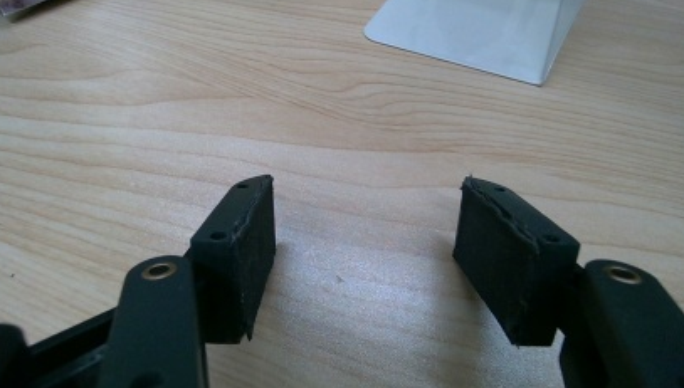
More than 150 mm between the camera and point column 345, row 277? No.
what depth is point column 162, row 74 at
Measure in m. Around 0.153 m.
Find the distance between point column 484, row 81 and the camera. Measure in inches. Around 6.1 in.
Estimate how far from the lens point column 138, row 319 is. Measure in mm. Around 52 mm.
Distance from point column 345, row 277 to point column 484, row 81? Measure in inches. Around 4.2 in.
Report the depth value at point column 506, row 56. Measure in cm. Around 16.5 cm.
